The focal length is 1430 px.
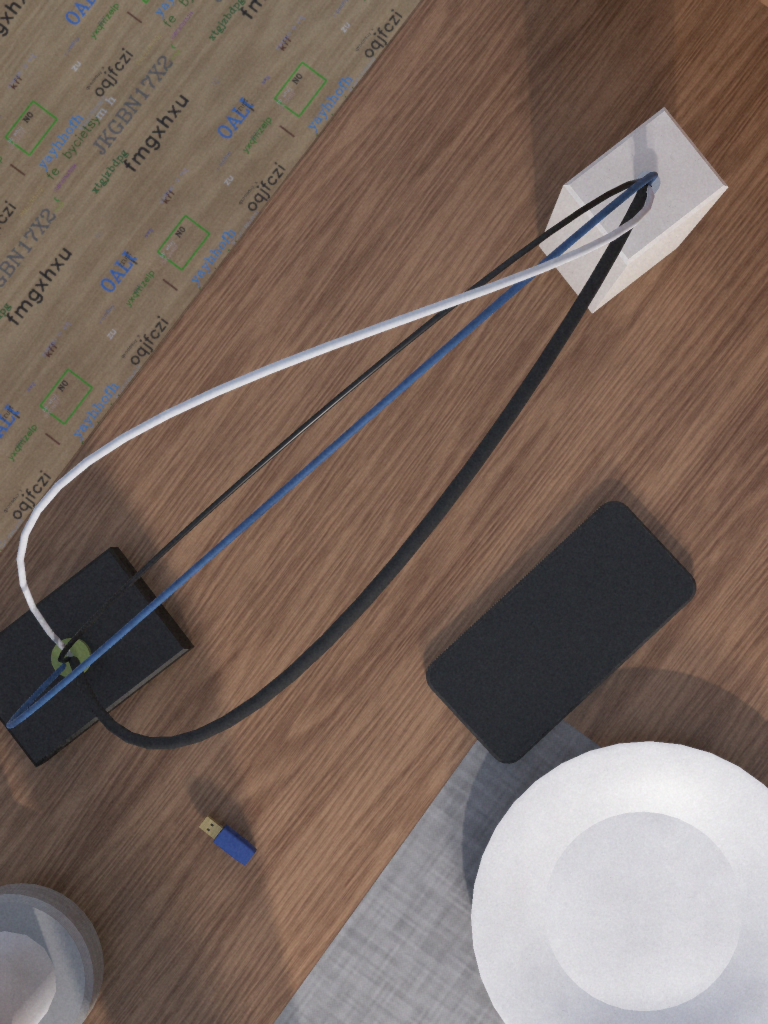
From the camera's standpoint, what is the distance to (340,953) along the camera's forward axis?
2.783 feet

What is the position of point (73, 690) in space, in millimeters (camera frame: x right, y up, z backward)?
(-180, -104, -831)

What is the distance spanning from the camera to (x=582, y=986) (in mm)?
841

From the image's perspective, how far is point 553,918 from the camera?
843 millimetres

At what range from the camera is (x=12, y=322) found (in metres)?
1.55

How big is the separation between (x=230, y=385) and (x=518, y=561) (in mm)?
361

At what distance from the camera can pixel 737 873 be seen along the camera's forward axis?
0.84 meters

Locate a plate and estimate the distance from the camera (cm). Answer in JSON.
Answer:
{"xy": [628, 893], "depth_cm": 84.2}

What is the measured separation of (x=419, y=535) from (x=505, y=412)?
0.192ft

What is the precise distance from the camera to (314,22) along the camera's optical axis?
1559mm

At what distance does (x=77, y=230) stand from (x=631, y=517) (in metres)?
0.91

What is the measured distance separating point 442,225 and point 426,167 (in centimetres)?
3.7

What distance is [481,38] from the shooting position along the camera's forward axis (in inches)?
34.09

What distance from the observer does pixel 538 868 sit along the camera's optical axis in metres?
0.84

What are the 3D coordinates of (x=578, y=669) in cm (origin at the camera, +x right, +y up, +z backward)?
(11.5, -9.3, -84.3)
